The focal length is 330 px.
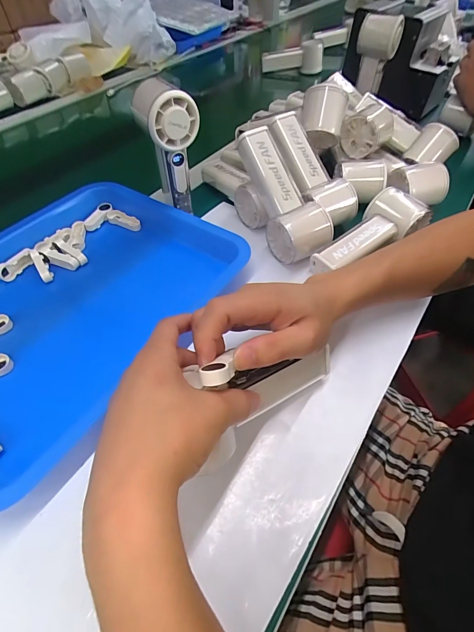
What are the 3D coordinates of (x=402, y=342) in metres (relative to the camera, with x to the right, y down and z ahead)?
(0.164, 0.026, 0.330)

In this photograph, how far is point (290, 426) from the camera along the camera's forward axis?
275mm

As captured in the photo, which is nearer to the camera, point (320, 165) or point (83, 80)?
point (320, 165)

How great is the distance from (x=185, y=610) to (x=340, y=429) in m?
0.18

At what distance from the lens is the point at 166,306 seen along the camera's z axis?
40.1 cm

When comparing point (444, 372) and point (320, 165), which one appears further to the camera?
point (444, 372)

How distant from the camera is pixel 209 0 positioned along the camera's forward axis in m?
1.00

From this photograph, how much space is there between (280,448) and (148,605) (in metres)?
0.16

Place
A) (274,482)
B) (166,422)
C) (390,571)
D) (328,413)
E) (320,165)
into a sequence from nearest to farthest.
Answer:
(166,422)
(274,482)
(328,413)
(390,571)
(320,165)

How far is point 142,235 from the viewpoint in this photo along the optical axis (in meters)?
0.43

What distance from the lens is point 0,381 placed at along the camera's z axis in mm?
301

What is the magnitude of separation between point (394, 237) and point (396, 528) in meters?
0.32

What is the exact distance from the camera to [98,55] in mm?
871

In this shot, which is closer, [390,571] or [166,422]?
[166,422]

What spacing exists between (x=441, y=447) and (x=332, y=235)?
0.972 ft

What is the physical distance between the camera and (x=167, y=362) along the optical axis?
199 mm

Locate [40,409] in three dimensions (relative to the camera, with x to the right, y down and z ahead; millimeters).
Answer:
(-176, 84, 299)

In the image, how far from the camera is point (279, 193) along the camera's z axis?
376 mm

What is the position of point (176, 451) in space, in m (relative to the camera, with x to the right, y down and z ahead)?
(-0.029, 0.064, 0.157)

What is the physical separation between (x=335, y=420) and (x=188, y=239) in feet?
0.86

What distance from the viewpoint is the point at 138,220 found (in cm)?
43.6

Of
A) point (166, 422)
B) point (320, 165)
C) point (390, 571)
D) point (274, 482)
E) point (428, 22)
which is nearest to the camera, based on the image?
point (166, 422)

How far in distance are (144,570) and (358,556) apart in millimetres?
354
